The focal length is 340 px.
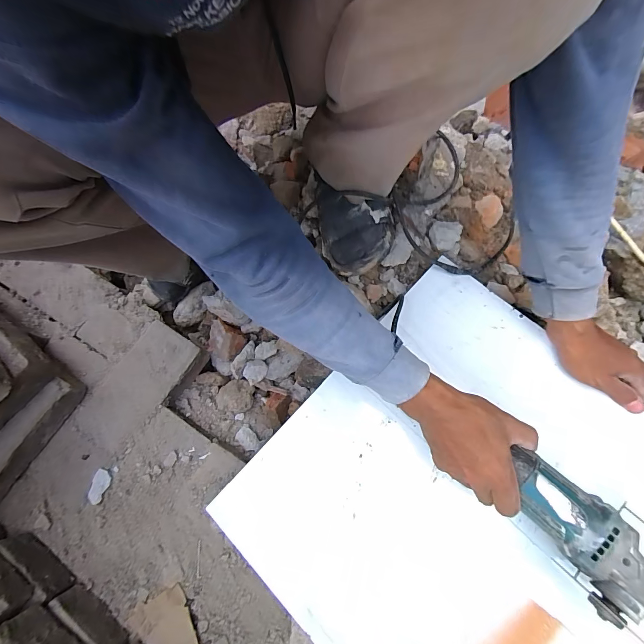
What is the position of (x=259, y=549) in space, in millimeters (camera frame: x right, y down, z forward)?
(-80, 292, 435)

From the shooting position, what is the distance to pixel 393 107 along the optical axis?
11.47 inches

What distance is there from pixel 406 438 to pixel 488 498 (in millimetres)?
115

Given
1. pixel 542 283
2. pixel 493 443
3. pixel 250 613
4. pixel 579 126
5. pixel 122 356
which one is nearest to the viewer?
pixel 579 126

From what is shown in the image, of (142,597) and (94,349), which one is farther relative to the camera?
(94,349)

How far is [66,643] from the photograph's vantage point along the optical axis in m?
0.405

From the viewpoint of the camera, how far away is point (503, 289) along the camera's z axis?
0.540 metres

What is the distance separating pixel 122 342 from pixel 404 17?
596mm

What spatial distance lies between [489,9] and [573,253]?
31.2cm

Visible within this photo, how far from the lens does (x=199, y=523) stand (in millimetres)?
505

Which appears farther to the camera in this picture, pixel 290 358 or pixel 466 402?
pixel 290 358

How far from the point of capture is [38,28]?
15.5 centimetres

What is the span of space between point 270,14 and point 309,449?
48.2 cm

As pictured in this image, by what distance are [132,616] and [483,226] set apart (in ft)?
2.590

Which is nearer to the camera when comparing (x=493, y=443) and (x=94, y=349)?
(x=493, y=443)

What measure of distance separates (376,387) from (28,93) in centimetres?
33.8

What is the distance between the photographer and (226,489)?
455mm

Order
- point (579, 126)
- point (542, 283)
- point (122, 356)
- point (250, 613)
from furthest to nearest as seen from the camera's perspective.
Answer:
point (122, 356) > point (250, 613) > point (542, 283) > point (579, 126)

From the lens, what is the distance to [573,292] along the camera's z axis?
402mm

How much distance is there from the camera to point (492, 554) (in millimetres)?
418

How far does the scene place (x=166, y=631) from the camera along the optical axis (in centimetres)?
45.7

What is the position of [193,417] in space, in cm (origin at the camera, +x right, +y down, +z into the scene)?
(-22.7, 16.8, 59.5)

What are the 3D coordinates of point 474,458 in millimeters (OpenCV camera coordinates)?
(157, 140, 349)
